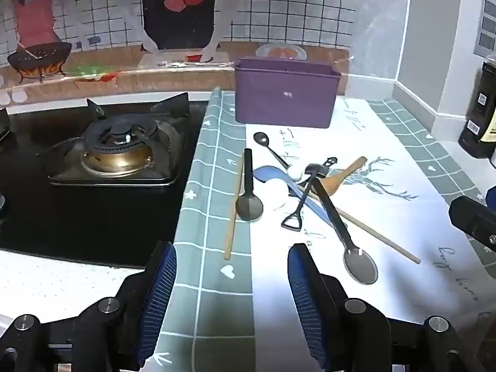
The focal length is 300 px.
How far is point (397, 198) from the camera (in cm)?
36.9
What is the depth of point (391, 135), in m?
0.521
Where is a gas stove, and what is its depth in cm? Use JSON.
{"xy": [86, 155], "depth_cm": 43.4}
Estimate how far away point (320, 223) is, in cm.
33.4
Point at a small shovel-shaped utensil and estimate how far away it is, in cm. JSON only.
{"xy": [301, 202], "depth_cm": 35.2}
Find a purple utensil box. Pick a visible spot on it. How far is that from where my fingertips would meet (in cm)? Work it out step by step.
Where the fingertips would meet: at (229, 249), depth ≈ 13.1 cm
Purple utensil box: at (285, 93), depth ≈ 49.6 cm
Ahead = object depth − fingertip depth = 49.6 − 13.1 = 36.5 cm
Right of the fingertips ≈ 9.8 cm
Down from the fingertips ≈ -17.4 cm
Straight-line distance = √(ahead² + right² + down²) = √(36.5² + 9.8² + (-17.4)²) = 41.6 cm
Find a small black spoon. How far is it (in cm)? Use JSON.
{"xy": [270, 147], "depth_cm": 46.6}
